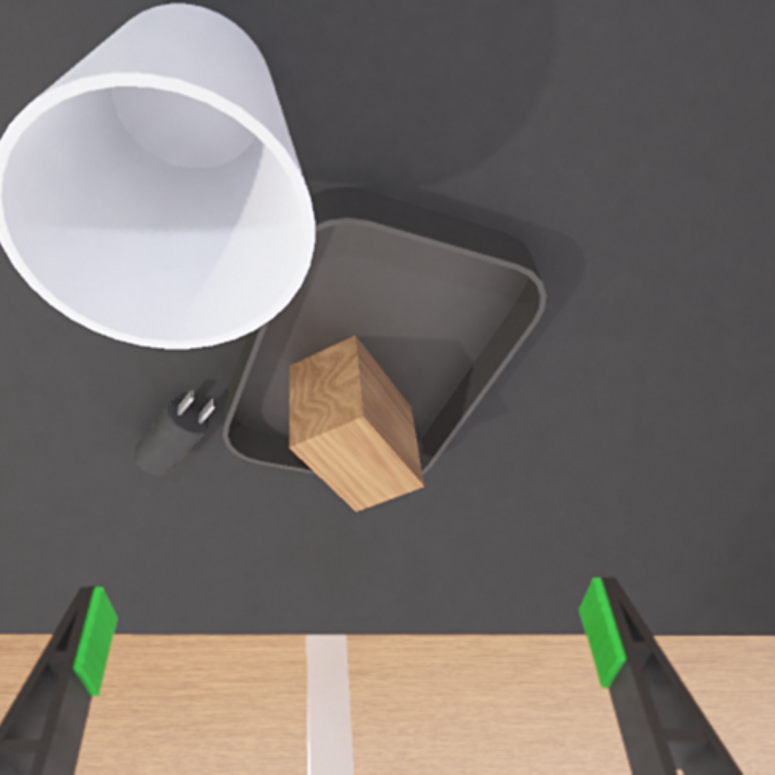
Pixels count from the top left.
forward reach from the gripper tips to the cup: 18.5 centimeters
fingertips → the tray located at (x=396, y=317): 23.2 centimeters
axial distance tip to the block located at (x=352, y=425): 15.2 centimeters
the spot at (x=656, y=418) camera range: 42.4 centimeters
